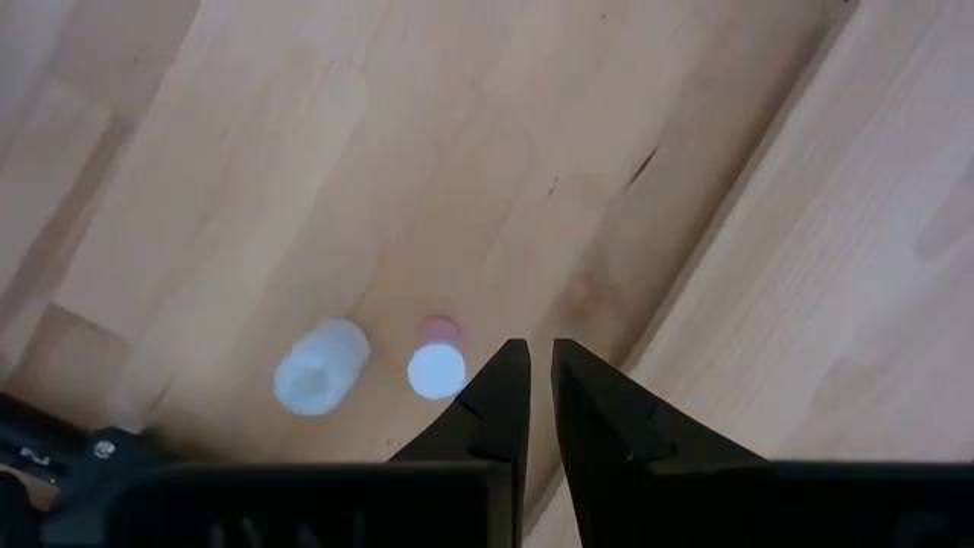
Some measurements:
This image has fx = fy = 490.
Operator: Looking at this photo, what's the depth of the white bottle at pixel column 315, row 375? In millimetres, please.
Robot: 222 mm
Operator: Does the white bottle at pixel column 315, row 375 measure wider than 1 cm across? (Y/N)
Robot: Y
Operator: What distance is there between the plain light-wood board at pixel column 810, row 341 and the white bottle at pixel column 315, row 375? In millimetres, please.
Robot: 247 mm
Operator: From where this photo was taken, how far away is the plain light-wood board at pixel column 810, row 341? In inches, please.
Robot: 10.0 in
